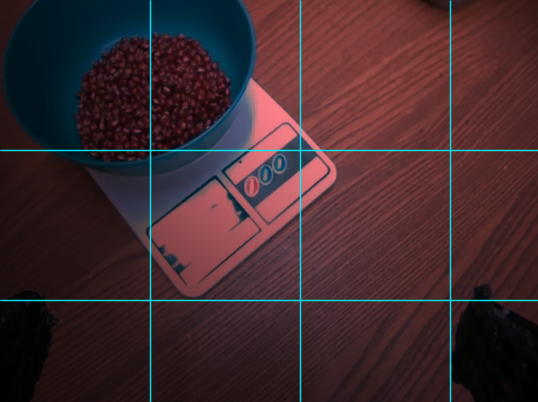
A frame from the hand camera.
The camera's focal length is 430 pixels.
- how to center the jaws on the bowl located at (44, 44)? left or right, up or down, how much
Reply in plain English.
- Go 156 millimeters to the left and 13 millimeters up.
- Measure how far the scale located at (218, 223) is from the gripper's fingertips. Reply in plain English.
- Around 231 millimeters to the scale located at (218, 223).
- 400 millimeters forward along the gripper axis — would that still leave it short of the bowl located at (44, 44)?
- No
